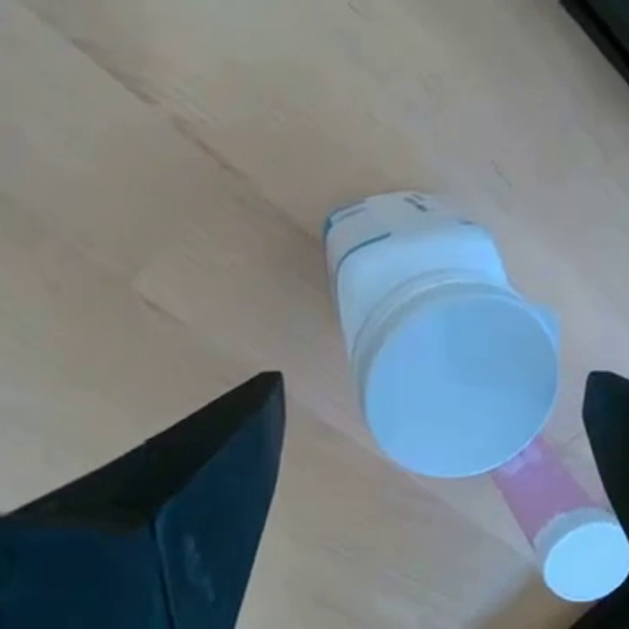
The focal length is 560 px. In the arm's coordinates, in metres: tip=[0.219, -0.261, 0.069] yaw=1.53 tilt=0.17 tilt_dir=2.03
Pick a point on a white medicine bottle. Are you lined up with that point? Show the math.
White medicine bottle: at (427, 332)
Where the gripper would land: (427, 405)
Offset right in the picture ≈ -0.001 m
Offset up in the picture ≈ 0.016 m
Picture right, in the arm's axes = (cos(yaw), sin(yaw)) = (cos(1.53), sin(1.53)) = (0.041, 0.999)
Picture up, in the arm's axes = (-sin(yaw), cos(yaw)) = (-0.999, 0.041)
Move = offset right × picture right + offset up × picture up = -0.001 × (0.041, 0.999) + 0.016 × (-0.999, 0.041) = (-0.016, 0.000) m
New position = tip + move = (0.219, -0.261) + (-0.016, 0.000) = (0.203, -0.261) m
Distance to move = √((-0.016)² + 0.000²) = 0.016 m
Lined up (within 0.02 m)? 0.016 < 0.02, so yes
